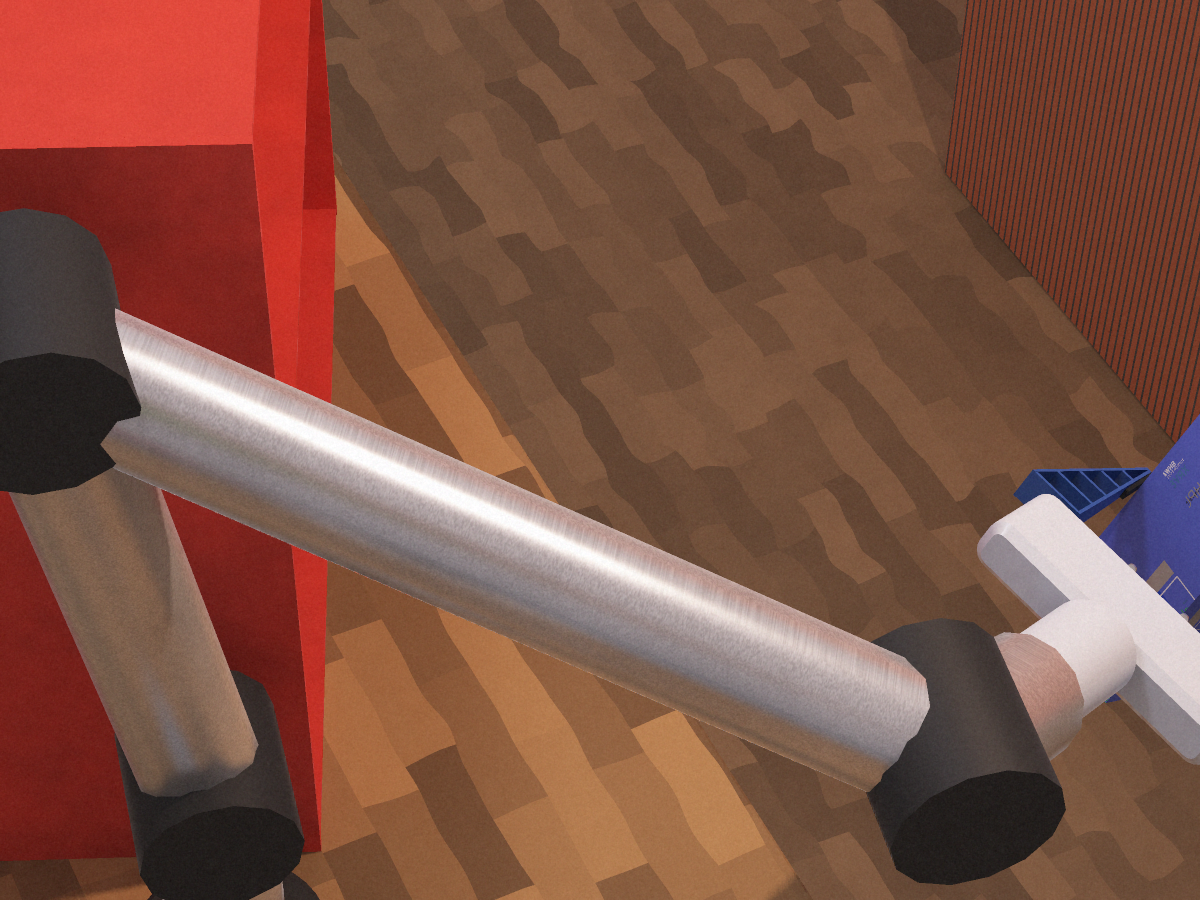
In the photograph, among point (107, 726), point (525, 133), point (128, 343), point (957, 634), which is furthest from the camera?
point (525, 133)

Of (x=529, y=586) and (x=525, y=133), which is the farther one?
(x=525, y=133)

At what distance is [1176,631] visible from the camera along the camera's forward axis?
4.525 feet

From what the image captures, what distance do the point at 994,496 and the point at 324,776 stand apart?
144.1 cm

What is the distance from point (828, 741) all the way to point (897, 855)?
0.189 ft

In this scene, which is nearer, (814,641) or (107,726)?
(814,641)

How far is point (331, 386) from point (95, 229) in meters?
0.571

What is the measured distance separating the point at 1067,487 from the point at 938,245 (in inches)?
69.67

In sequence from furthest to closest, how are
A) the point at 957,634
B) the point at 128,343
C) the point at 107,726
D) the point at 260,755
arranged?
the point at 107,726
the point at 260,755
the point at 957,634
the point at 128,343

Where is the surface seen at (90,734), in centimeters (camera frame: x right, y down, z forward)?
(-25.9, 14.4, 149.1)

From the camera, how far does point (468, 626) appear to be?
5.519 feet

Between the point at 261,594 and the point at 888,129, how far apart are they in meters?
2.008

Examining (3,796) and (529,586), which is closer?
(529,586)

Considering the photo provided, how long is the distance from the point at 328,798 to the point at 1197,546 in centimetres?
48.7

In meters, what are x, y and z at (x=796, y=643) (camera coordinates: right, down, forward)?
(0.082, 0.080, 1.221)

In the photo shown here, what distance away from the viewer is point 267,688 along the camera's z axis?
1471 mm

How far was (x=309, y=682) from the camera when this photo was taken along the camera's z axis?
1.646 meters

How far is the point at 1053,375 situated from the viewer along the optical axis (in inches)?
120.20

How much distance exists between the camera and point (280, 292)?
1.506 meters

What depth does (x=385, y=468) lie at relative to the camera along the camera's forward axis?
3.868 ft

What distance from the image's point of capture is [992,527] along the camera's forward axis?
1.385 m

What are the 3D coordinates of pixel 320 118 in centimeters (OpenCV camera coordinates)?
(-17.7, -21.0, 185.9)

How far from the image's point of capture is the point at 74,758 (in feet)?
4.938
